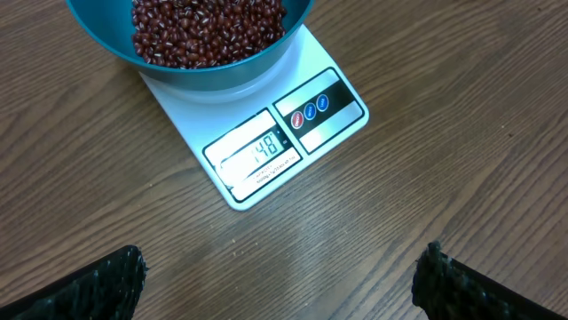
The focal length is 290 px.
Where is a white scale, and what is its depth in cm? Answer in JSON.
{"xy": [261, 127], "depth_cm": 24.9}
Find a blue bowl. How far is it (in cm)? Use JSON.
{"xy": [103, 16], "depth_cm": 20.4}
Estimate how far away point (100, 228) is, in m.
0.239
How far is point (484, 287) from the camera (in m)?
0.069
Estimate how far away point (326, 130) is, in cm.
25.7
